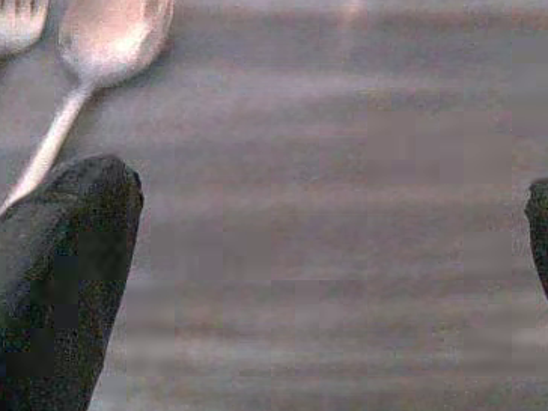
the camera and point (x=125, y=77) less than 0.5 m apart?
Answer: Yes.
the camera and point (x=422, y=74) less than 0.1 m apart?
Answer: No.
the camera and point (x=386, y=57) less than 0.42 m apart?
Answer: Yes.
